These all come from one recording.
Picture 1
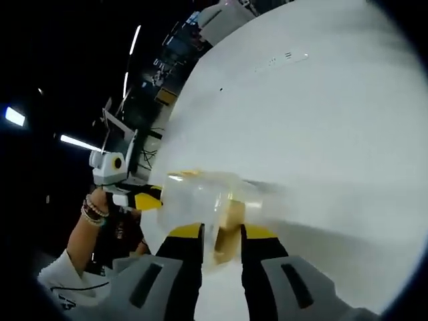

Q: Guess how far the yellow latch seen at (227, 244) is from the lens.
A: 11.0 cm
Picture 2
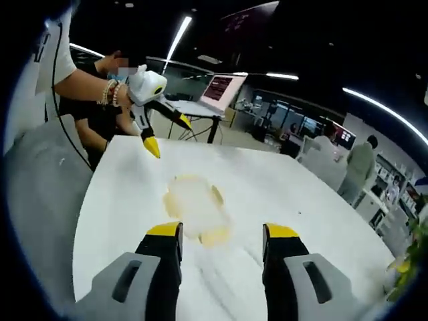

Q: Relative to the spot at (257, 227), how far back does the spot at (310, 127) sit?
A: 376.6 cm
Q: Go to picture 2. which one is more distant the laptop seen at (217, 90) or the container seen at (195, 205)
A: the laptop
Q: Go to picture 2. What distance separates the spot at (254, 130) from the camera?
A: 503.6 cm
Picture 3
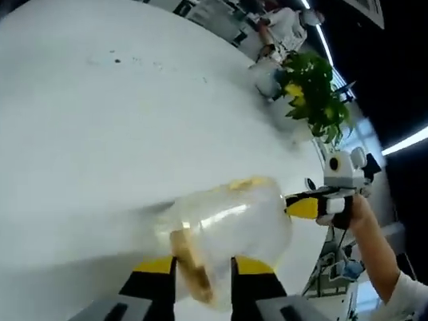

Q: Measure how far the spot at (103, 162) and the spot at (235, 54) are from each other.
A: 89.0 cm
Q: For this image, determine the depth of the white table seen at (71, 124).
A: 13.8 cm
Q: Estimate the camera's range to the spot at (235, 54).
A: 78.4 cm
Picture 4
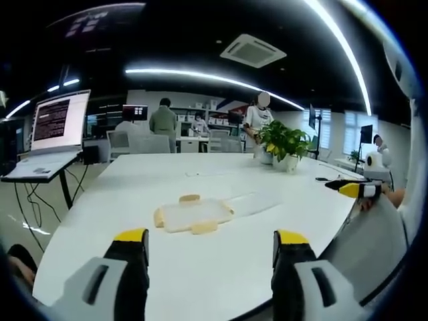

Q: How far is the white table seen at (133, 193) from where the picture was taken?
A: 41.9 cm
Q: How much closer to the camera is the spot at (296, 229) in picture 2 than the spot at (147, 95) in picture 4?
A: 427.6 cm
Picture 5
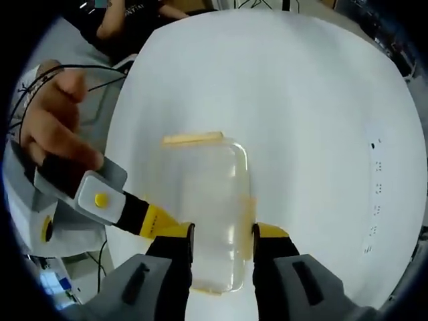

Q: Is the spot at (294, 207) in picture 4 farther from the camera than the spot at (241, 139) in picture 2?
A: no
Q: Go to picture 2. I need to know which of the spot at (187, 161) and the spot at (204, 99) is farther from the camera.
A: the spot at (204, 99)
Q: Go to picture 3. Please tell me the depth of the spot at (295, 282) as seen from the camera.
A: 30.1 cm
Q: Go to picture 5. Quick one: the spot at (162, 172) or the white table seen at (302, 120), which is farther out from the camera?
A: the spot at (162, 172)
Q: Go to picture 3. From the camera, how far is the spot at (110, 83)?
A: 19.7 cm
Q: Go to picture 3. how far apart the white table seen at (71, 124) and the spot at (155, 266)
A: 17.6 cm
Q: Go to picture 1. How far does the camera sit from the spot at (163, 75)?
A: 419.7 cm
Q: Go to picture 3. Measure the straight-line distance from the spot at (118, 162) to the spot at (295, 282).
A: 45.4 cm
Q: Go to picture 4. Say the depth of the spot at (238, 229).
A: 30.3 cm
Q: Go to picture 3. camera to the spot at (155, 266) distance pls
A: 8.1 cm
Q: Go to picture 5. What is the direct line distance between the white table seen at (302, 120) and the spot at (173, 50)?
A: 33.7 cm
